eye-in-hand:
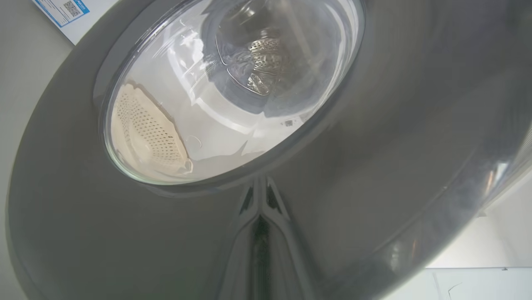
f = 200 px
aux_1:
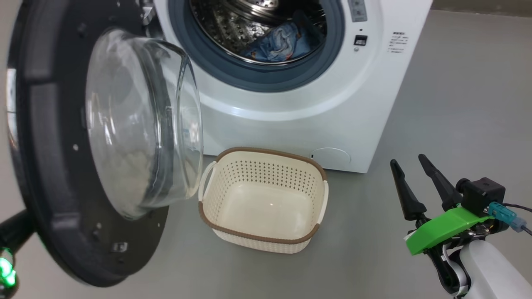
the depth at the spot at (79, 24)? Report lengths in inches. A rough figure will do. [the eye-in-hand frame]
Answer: ~16 inches.
